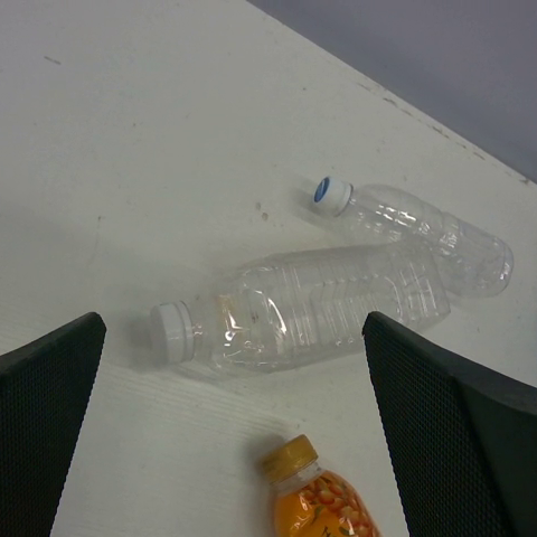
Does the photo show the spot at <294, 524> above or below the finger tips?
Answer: Below
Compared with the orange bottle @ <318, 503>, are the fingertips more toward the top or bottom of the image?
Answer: Top
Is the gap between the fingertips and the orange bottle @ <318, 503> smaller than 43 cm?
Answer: Yes
